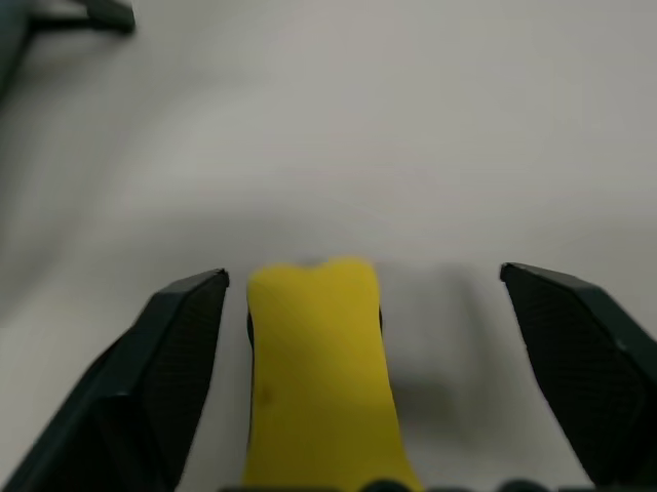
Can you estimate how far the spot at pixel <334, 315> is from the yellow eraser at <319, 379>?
0.017 meters

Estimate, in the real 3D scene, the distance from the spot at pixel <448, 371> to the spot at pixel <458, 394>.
0.006 meters

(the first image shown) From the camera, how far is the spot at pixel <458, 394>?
0.109 meters

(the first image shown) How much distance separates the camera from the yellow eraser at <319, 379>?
0.093 meters

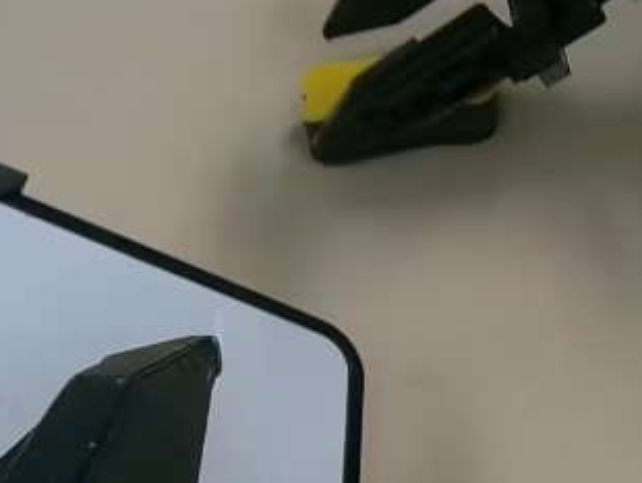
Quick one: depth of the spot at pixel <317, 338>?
0.218 meters

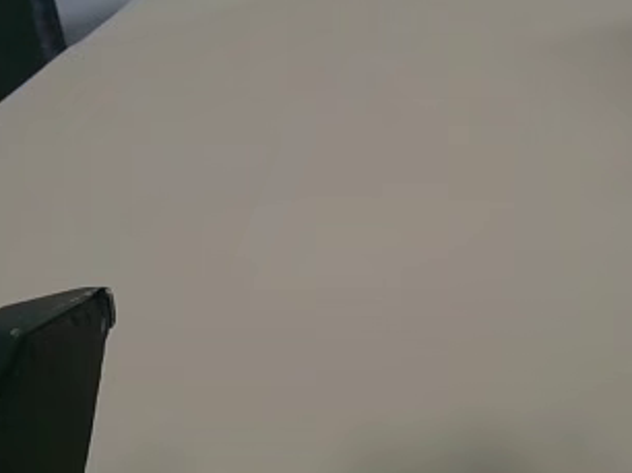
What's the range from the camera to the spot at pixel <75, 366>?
0.090 meters

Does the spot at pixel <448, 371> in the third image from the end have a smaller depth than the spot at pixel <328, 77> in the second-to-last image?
Yes

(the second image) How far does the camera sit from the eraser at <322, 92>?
0.303 meters

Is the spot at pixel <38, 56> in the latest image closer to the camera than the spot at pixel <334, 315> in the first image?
No

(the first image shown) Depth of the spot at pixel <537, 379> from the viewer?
0.086 meters

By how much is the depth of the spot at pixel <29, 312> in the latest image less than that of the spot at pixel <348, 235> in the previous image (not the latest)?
0.190 meters

